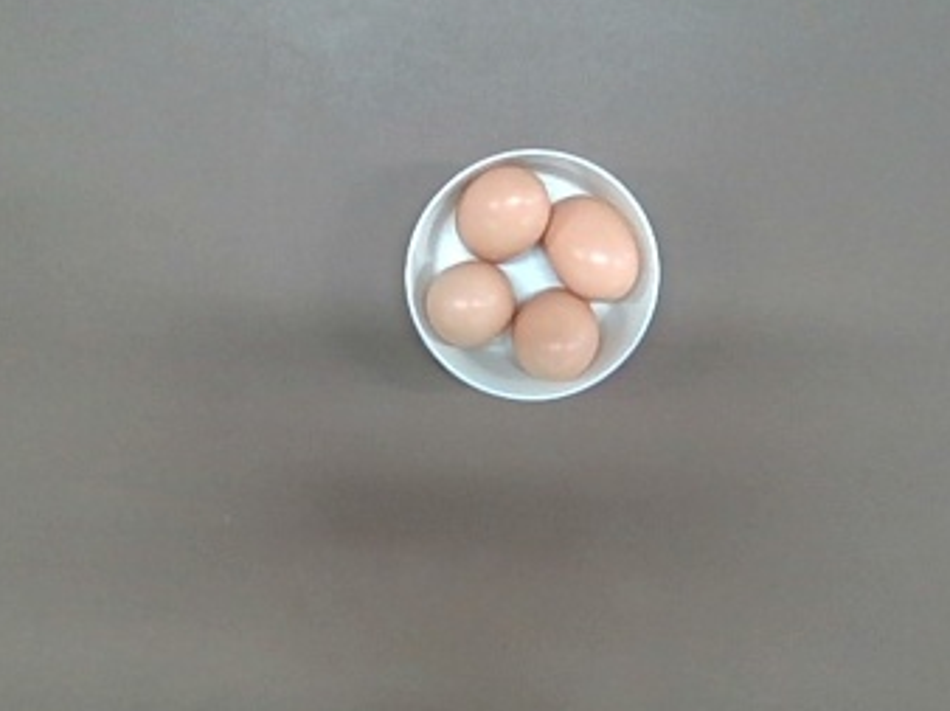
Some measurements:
Would the orange-brown egg at x=555, y=324 take up less room on the table than the bowl at x=569, y=175?
yes

If a report wrongly lists one of the bowl at x=569, y=175 or the orange-brown egg at x=555, y=324 as the smaller, which one does it list?
the bowl

